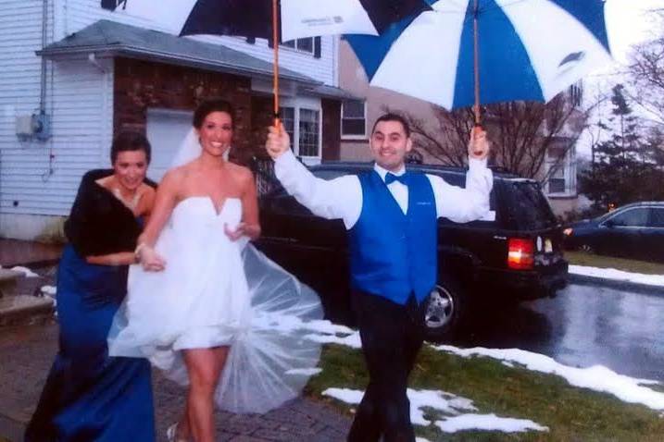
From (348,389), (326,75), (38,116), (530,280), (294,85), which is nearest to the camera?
(348,389)

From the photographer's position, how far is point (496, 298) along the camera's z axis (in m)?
9.10

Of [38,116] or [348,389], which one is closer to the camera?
[348,389]

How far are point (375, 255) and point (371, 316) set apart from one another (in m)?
0.30

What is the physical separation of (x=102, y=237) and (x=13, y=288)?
4.66 meters

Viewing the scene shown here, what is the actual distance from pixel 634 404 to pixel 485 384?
1.18 m

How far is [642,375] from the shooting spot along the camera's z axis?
26.1 ft

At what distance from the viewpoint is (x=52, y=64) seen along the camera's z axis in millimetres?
14188

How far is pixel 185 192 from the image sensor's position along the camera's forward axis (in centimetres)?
379

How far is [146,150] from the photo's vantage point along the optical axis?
13.7 ft

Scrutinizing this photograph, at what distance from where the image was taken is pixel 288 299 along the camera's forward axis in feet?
14.4

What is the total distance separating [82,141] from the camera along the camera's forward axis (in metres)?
14.0

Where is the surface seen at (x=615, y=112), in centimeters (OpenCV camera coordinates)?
(1379, -530, 3875)

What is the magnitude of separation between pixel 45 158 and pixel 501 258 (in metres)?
9.17

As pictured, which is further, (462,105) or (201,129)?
(462,105)

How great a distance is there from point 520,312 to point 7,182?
9683mm

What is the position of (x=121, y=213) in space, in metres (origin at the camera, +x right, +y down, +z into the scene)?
(-1.07, -0.04, 4.04)

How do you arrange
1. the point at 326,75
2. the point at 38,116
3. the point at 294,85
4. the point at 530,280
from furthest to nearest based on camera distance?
the point at 326,75 > the point at 294,85 > the point at 38,116 > the point at 530,280

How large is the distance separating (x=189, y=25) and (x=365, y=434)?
7.87ft

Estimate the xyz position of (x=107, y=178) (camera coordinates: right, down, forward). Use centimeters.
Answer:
(-117, -23, 417)

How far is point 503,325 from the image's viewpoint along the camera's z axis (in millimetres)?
9891

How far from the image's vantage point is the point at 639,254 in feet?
63.5
